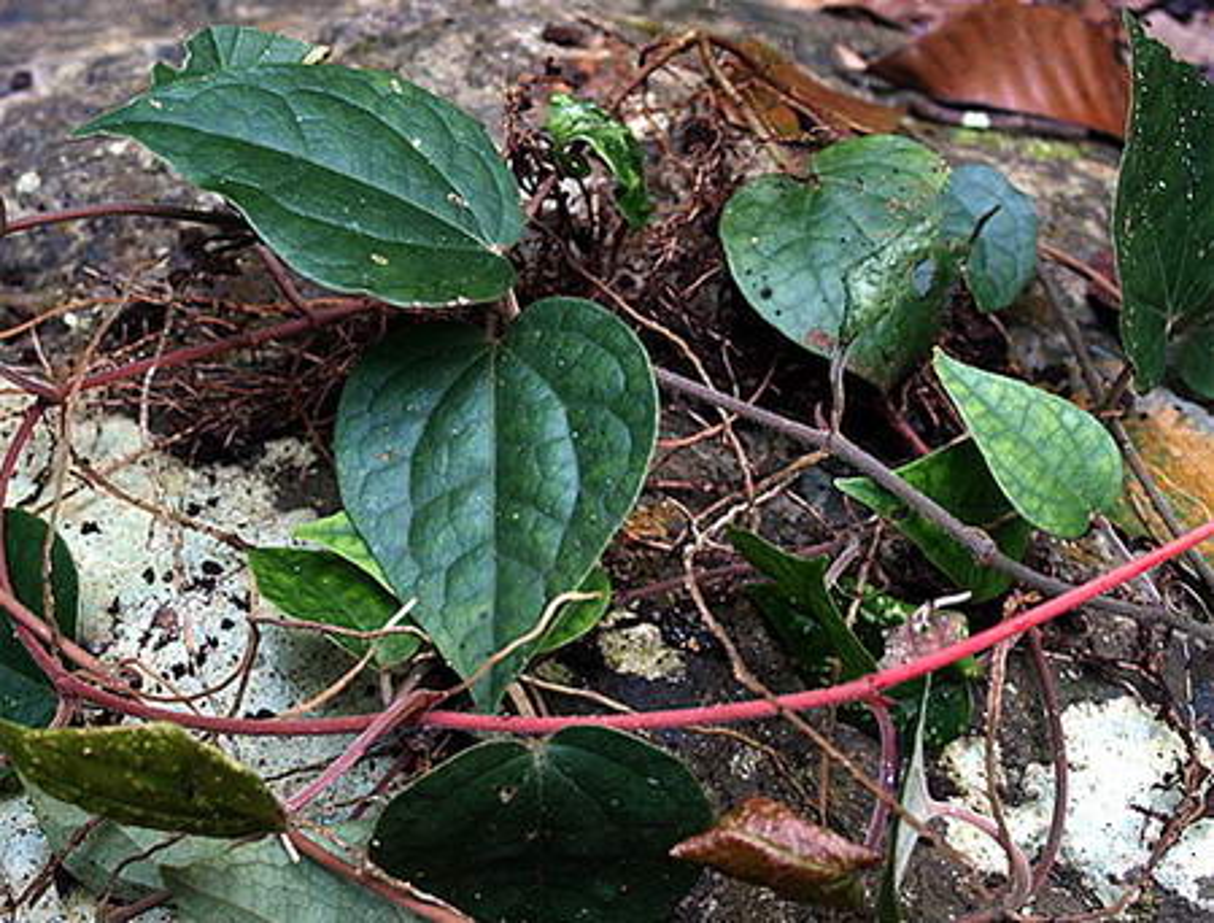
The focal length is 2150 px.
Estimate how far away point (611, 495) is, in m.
0.46
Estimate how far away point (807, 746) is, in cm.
49.9
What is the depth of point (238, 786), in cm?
42.3
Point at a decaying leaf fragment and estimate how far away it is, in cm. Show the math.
Position in the image: (783, 854)
Opposite edges: (683, 840), (878, 864)
Size in the image = sqrt((878 - 683)^2 + (864 - 840)^2) = 196 px
Real size ≈ 3.8 cm
Distance = focal length * real size / size in the image = 2150 * 3.8 / 196 = 41.7 cm
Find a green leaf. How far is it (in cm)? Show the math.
Position in the image: (343, 174)
Opposite edges: (138, 98), (511, 244)
Size in the image = sqrt((511 - 138)^2 + (244 - 98)^2) = 401 px
Real size ≈ 9.2 cm
Distance = focal length * real size / size in the image = 2150 * 9.2 / 401 = 49.3 cm
